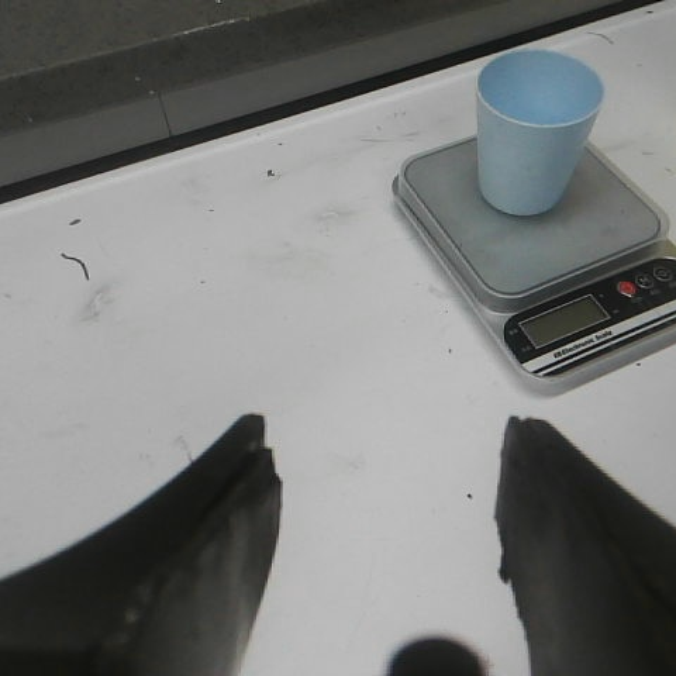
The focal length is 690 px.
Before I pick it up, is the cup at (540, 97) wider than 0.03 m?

yes

